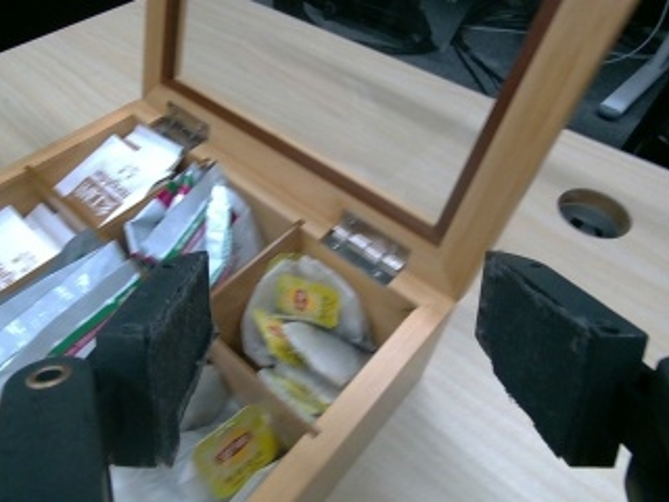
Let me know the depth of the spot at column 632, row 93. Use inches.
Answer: 61 in
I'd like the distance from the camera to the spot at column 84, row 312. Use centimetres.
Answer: 18 cm
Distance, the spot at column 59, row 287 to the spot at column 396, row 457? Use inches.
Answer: 7 in
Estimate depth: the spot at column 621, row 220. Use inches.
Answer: 14 in
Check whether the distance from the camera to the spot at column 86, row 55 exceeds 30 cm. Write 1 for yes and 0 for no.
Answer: 1
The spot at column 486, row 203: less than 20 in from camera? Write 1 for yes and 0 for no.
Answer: 1
